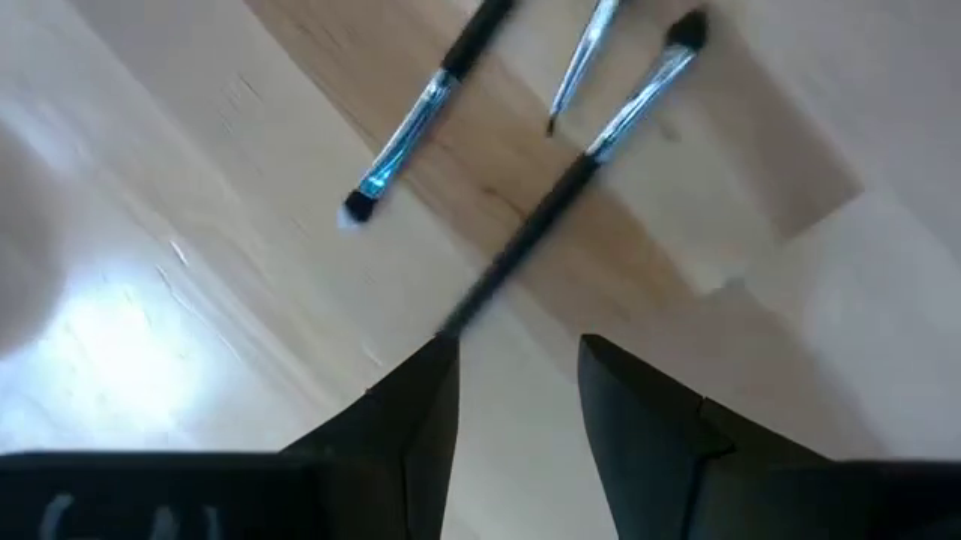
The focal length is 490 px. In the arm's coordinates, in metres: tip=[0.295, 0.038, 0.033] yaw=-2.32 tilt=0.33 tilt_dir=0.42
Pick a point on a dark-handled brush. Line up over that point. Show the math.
Dark-handled brush: pixel (578, 179)
Going straight down, the gripper lands at: (554, 316)
Error right in the image ~ 0.006 m
Error up in the image ~ 0.039 m
Image right, in the arm's axes = (cos(yaw), sin(yaw)) = (cos(-2.32), sin(-2.32)) = (-0.681, -0.732)
Image up, in the arm's axes = (-sin(yaw), cos(yaw)) = (0.732, -0.681)
Move = error right * image right + error up * image up = 0.006 * (-0.681, -0.732) + 0.039 * (0.732, -0.681) = (0.024, -0.031) m
Target = tip + move = (0.295, 0.038) + (0.024, -0.031) = (0.319, 0.007) m
Distance to move = sqrt(0.024**2 + (-0.031)**2) = 0.039 m
Already lined up (within 0.02 m)? 0.039 >= 0.02, so no
